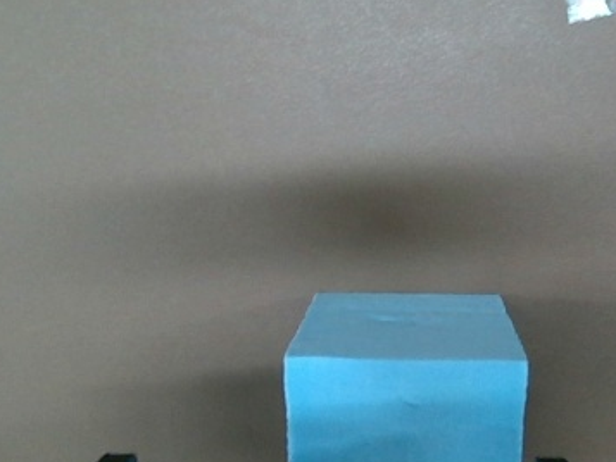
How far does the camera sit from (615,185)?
0.669ft

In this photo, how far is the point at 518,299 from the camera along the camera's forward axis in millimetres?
216

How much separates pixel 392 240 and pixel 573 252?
0.059 metres

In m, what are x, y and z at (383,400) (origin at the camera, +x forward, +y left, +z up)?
(0.160, -0.018, -0.041)

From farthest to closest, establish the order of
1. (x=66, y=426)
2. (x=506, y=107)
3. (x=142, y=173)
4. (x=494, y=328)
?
(x=66, y=426) > (x=142, y=173) > (x=506, y=107) > (x=494, y=328)

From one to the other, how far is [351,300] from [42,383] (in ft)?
0.383

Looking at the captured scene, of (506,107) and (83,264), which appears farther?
(83,264)

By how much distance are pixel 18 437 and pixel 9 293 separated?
0.054 meters

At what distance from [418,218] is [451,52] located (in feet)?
0.175

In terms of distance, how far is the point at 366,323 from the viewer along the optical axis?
0.622 feet

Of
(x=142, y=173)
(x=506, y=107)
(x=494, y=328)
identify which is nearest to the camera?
(x=494, y=328)

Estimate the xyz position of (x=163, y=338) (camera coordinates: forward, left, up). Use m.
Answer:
(0.237, 0.049, -0.037)

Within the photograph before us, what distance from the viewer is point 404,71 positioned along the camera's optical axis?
207 mm

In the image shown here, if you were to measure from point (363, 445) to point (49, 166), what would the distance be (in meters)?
0.140

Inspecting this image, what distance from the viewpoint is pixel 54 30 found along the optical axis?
220mm

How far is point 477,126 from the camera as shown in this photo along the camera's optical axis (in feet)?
0.678

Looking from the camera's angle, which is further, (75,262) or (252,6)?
(75,262)

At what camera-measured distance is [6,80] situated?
226mm

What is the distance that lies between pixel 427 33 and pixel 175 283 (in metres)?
0.117

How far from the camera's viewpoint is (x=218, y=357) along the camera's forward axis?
0.236 meters

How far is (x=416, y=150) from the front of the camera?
211mm

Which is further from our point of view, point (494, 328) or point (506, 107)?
point (506, 107)

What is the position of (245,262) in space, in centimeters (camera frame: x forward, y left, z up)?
(22.7, 2.0, -1.1)
